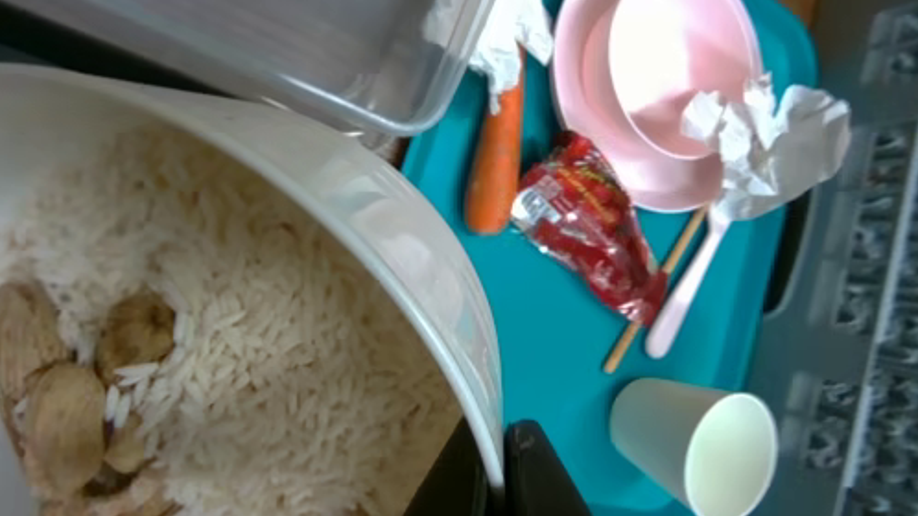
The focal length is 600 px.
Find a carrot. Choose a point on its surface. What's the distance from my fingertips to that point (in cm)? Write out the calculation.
Where the fingertips would meet: at (493, 442), depth ≈ 9.5 cm
Carrot: at (491, 190), depth ≈ 34.0 cm
Forward = object depth − fingertip depth = 34.0 − 9.5 = 24.5 cm
Right of the fingertips ≈ -0.4 cm
Down from the fingertips ≈ -5.6 cm
Distance = √(forward² + right² + down²) = √(24.5² + (-0.4)² + (-5.6)²) = 25.1 cm
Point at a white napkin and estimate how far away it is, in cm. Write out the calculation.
Pixel: (782, 144)
Opposite edges: (721, 157), (848, 111)
Size in pixels = √((848 − 721)² + (157 − 111)²) = 135 px
True size ≈ 7.8 cm
Distance = focal length × true size / size in pixels = 600 × 7.8 / 135 = 34.7 cm
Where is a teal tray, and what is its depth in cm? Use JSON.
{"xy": [557, 328], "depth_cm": 39.3}
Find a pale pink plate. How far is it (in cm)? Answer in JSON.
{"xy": [671, 185], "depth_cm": 42.6}
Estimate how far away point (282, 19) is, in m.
0.31
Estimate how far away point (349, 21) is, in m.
0.33
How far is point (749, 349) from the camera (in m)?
0.46
